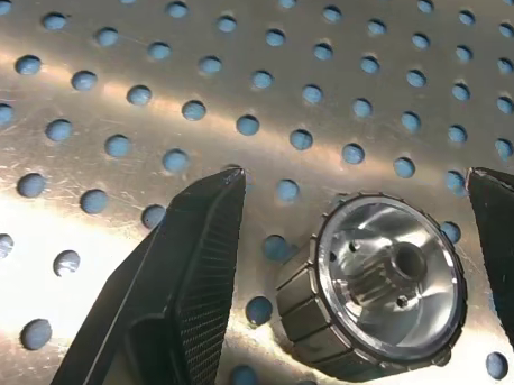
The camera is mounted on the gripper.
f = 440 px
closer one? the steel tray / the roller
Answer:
Pretty sure it's the roller.
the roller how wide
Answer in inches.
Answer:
It's about 1.8 inches across.
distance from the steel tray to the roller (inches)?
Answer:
roughly 4.0 inches
